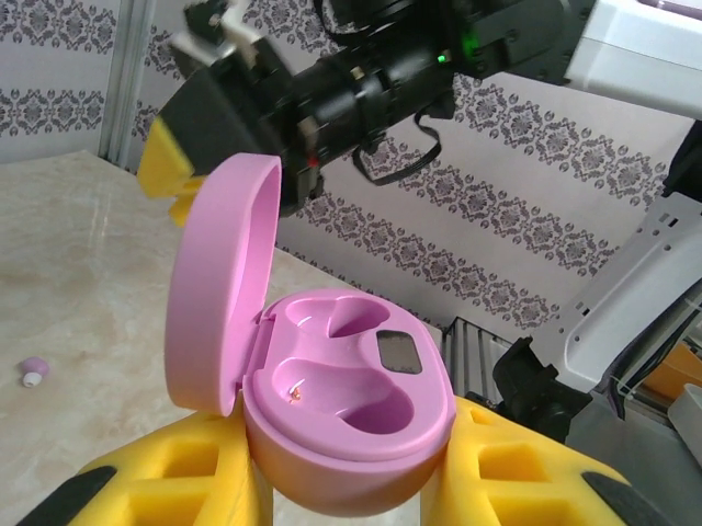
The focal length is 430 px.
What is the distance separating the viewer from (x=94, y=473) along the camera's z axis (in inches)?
2.36

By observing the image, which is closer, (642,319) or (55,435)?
(55,435)

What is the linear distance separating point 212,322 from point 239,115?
0.182 metres

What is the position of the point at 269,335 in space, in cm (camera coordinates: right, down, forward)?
(-1.5, 1.4, 8.7)

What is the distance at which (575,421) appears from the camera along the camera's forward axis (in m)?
0.643

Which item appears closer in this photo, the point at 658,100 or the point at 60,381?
the point at 658,100

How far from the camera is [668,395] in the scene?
32.36 inches

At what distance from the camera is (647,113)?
0.605 metres

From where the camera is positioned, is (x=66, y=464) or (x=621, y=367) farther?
(x=621, y=367)

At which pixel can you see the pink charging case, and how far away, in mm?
[351, 406], 78 mm

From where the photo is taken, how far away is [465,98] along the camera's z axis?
65.5 centimetres

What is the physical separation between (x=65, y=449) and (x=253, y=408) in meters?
0.344

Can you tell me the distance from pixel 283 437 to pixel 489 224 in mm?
701

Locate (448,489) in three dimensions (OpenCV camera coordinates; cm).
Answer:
(1.5, 3.2, 6.2)

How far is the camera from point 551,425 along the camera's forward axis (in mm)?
414

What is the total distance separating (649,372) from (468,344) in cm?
30.4

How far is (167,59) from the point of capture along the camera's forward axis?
75.2cm

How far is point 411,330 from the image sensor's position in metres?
0.097
